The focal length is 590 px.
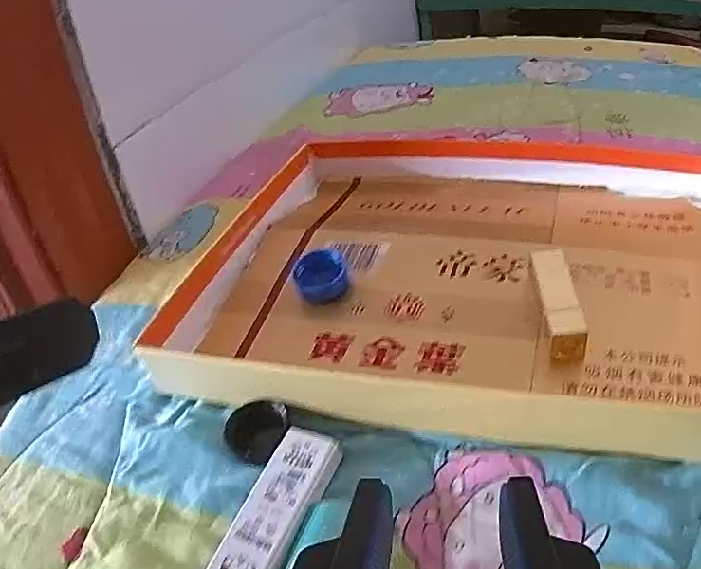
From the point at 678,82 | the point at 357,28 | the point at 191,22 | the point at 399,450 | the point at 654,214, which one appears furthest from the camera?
the point at 357,28

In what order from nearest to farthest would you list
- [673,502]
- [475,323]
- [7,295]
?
[673,502]
[475,323]
[7,295]

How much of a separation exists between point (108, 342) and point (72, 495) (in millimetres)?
112

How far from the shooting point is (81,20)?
349 mm

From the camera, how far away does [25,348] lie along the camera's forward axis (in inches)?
4.73

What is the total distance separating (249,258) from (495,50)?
503 mm

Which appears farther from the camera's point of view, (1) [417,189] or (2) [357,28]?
(2) [357,28]

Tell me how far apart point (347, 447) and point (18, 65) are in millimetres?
308

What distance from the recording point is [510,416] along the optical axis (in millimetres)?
210

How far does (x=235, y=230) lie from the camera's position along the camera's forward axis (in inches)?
13.82

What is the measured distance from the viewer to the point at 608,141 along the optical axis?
0.434 metres

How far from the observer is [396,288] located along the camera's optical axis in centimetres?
31.0

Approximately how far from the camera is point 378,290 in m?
0.313

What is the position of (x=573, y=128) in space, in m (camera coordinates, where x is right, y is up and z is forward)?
(0.186, 0.138, 0.461)

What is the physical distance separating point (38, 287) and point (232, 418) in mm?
222

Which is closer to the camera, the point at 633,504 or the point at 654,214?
the point at 633,504

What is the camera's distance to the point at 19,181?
33.0cm

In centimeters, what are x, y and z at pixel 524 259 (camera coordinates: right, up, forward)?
(9.4, 1.5, 30.8)

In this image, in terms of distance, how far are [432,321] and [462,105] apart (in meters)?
0.322

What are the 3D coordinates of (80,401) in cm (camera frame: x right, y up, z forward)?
(-15.4, -6.1, 29.9)

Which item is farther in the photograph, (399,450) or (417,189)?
(417,189)

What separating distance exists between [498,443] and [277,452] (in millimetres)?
90

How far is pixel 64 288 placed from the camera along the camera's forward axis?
14.82 inches
